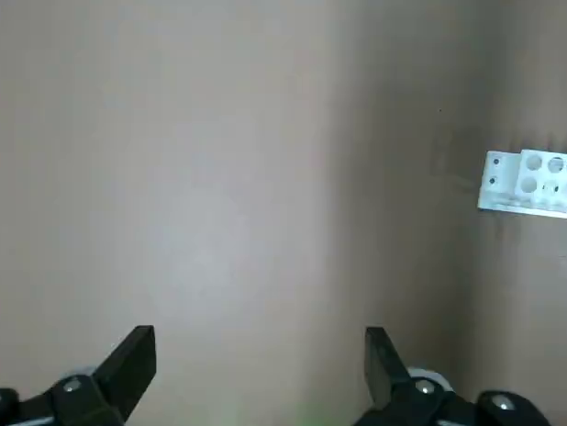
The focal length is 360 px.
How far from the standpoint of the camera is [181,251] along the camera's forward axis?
64.0 centimetres

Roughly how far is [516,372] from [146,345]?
77.4 cm

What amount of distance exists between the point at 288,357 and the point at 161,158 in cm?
43.3

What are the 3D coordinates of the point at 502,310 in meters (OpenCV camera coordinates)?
(0.404, 0.181, 0.653)

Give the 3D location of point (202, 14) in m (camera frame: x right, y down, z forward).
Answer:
(-0.133, -0.326, 0.582)

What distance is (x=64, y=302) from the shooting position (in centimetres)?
65.5

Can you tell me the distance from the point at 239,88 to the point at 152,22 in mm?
176

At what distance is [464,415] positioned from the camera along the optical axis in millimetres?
91

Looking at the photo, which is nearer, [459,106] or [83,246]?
[459,106]

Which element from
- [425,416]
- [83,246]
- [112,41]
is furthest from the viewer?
[83,246]

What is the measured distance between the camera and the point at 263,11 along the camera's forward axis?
58.1 cm

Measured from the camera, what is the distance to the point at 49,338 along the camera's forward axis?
0.666 m

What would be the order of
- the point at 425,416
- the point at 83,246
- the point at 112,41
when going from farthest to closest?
1. the point at 83,246
2. the point at 112,41
3. the point at 425,416

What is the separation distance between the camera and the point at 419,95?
598 millimetres

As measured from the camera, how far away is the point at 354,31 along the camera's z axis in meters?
0.585

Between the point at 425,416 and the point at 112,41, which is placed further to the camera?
the point at 112,41

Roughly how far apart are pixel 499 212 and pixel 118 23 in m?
0.726

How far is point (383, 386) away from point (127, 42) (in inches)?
25.71

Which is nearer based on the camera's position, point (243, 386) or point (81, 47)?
point (81, 47)

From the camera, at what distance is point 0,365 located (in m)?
0.674

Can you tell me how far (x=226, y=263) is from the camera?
64.3 cm

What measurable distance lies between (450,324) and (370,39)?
0.527m

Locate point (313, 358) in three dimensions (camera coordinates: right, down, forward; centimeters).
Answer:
(5.6, 27.5, 66.9)
